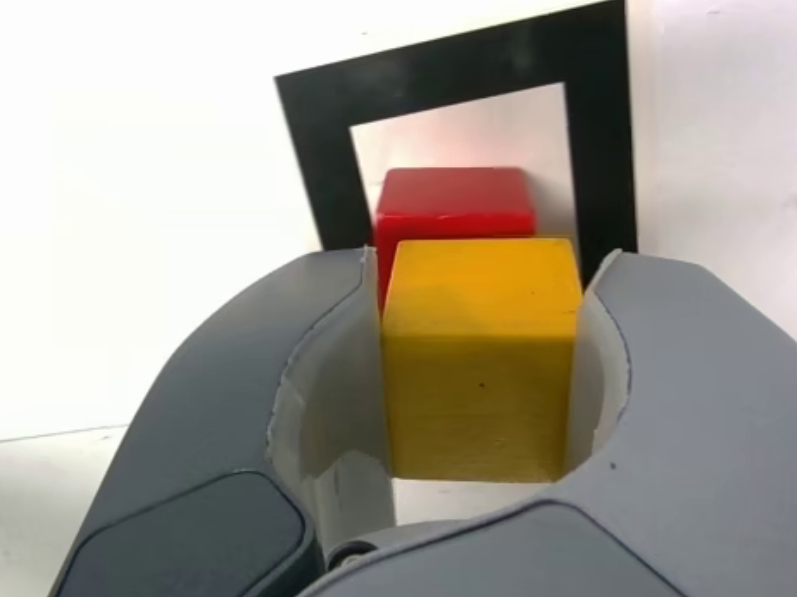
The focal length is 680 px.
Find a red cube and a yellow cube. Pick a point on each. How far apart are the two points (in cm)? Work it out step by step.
Red cube: at (426, 202), depth ≈ 17.6 cm
Yellow cube: at (483, 401), depth ≈ 12.5 cm
Offset across the image ≈ 4.6 cm
Depth offset = 17.6 - 12.5 = 5.1 cm
Distance = sqrt(offset across the image^2 + depth offset^2) = sqrt(4.6^2 + 5.1^2) = 6.9 cm
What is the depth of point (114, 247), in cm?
22.2
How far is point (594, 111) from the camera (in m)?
0.191
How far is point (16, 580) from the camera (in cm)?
30.9
